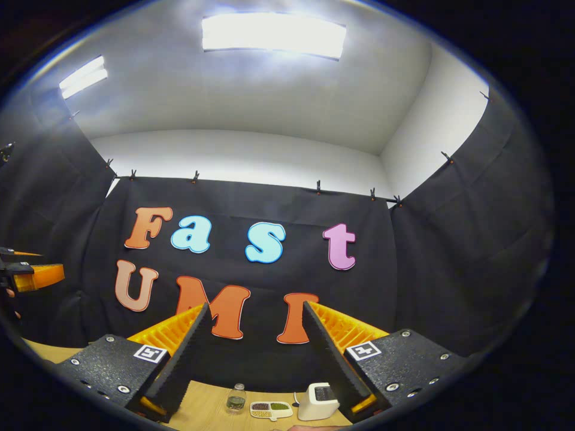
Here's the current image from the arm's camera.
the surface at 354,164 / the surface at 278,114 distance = 1.09 metres.
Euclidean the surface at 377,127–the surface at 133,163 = 2.83 metres.
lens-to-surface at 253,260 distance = 0.69 metres.
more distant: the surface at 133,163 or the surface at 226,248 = The surface at 133,163.
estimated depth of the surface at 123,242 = 0.62 metres.
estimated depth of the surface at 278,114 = 1.81 metres.
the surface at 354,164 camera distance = 2.14 metres.
